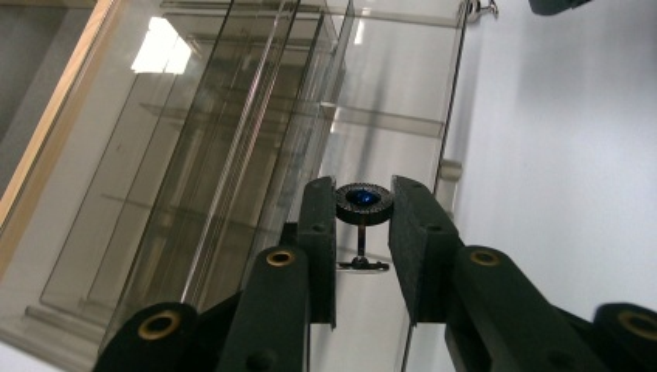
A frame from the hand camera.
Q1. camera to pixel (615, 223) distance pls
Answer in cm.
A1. 21.0

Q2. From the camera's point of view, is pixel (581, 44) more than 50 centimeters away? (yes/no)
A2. no

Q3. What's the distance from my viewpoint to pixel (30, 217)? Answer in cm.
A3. 31.6

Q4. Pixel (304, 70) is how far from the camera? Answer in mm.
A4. 209

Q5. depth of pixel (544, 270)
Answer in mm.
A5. 212

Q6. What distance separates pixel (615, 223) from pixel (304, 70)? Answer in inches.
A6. 8.6

